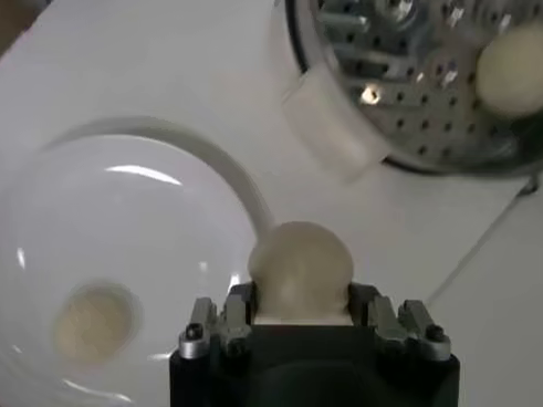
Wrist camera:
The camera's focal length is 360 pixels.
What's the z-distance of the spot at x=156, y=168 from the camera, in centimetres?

42.0 centimetres

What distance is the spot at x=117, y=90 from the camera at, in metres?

0.418 metres

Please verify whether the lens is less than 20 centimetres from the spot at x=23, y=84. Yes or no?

No

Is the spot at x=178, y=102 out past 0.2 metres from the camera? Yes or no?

Yes

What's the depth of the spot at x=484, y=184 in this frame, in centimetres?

49.6 centimetres

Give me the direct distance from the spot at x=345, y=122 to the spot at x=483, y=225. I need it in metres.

0.328 metres

